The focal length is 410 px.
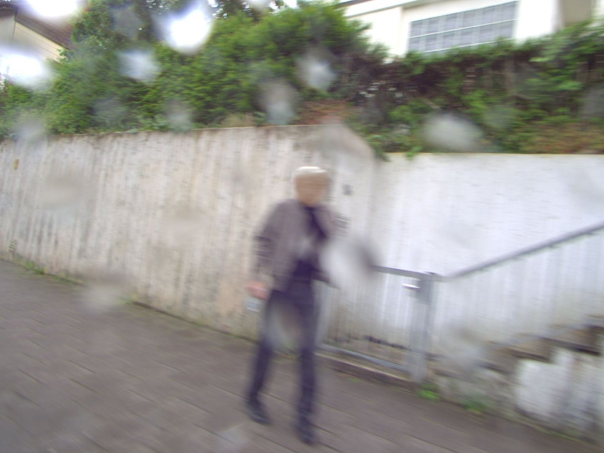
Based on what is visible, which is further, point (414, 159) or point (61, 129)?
point (61, 129)

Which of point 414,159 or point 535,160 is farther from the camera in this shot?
point 414,159

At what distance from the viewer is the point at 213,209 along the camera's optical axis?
5822mm

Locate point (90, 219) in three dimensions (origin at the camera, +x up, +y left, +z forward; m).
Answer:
(0.11, 3.80, 7.48)

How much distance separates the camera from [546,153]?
508cm

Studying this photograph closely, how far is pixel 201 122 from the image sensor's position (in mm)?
6739

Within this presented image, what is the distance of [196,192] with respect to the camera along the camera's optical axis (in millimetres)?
6030

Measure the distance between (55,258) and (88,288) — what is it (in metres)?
1.32

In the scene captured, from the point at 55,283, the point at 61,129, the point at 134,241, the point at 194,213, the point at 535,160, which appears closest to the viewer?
the point at 535,160

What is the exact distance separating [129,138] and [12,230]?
4193 mm

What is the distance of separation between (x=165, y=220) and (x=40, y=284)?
2.69 metres

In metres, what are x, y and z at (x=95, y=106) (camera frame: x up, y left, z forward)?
(2.33, 4.18, 8.50)

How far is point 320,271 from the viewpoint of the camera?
305 cm

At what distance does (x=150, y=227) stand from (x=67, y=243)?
2404mm

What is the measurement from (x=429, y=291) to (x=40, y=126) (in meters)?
8.66

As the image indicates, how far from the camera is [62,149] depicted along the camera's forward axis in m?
8.34

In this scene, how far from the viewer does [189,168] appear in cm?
620

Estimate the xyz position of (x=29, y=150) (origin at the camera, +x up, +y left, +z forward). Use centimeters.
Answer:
(157, 588, 908)

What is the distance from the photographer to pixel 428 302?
13.3 ft

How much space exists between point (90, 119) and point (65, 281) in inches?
128

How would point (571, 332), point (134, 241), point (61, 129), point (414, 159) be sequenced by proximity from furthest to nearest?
point (61, 129) > point (134, 241) > point (414, 159) > point (571, 332)

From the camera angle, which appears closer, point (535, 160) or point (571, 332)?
point (571, 332)

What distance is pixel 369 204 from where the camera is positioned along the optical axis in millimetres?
5823
